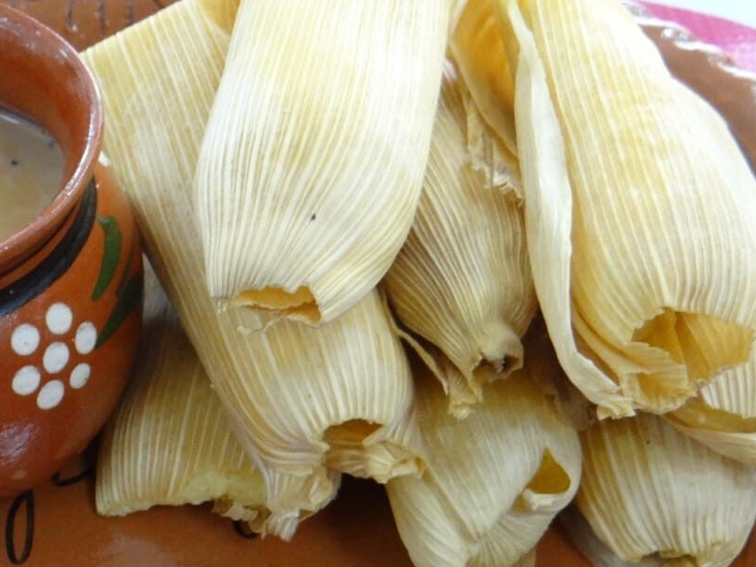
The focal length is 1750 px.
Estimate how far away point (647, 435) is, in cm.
39.1
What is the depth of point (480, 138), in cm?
38.0
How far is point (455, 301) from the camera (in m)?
0.367
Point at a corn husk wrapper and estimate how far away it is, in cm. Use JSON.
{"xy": [289, 361], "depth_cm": 37.1}
